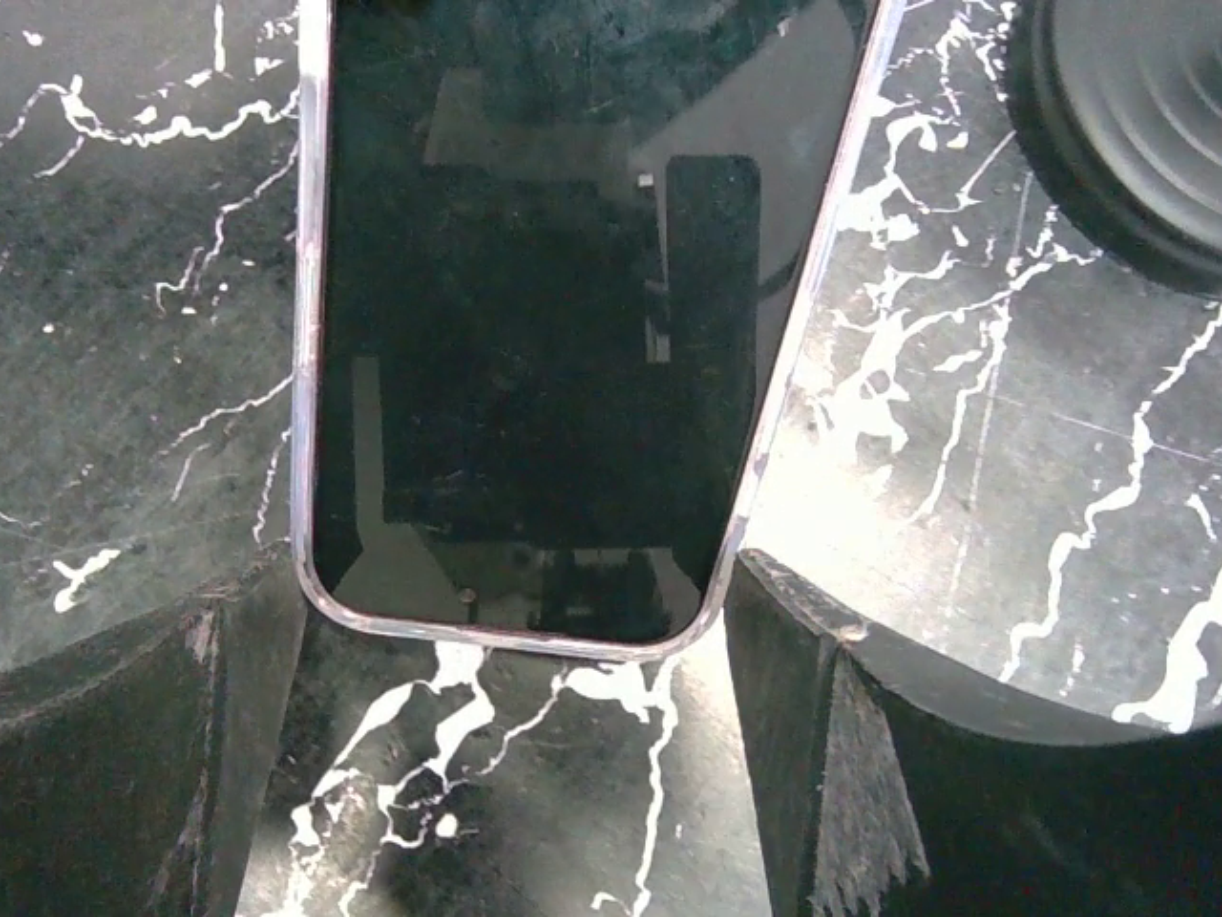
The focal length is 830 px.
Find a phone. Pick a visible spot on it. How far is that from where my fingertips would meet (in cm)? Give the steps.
Where the fingertips would meet: at (513, 565), depth ≈ 14.9 cm
Phone: at (569, 161), depth ≈ 12.5 cm
Ahead = object depth − fingertip depth = 12.5 − 14.9 = -2.4 cm
Right of the fingertips ≈ 1.0 cm
Down from the fingertips ≈ -6.4 cm
Total distance = √(ahead² + right² + down²) = √((-2.4)² + 1.0² + (-6.4)²) = 6.9 cm
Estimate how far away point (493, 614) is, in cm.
15.6
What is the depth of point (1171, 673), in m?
0.19
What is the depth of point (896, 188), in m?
0.21
